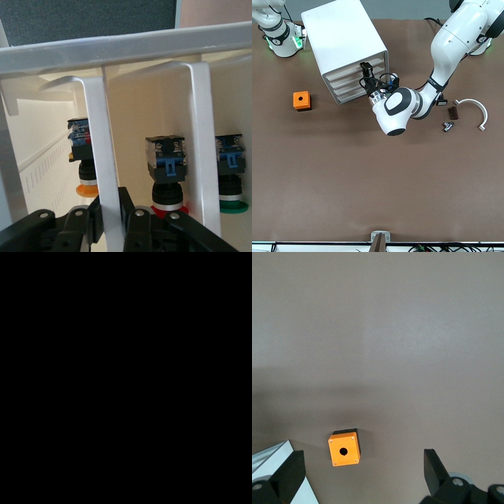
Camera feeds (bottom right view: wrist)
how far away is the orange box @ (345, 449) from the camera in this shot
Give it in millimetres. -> 559
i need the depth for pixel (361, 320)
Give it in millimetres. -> 569
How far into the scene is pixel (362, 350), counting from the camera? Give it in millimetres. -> 578
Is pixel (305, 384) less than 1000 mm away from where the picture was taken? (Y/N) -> Y
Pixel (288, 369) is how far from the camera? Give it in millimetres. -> 591
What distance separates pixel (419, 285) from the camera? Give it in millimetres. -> 553
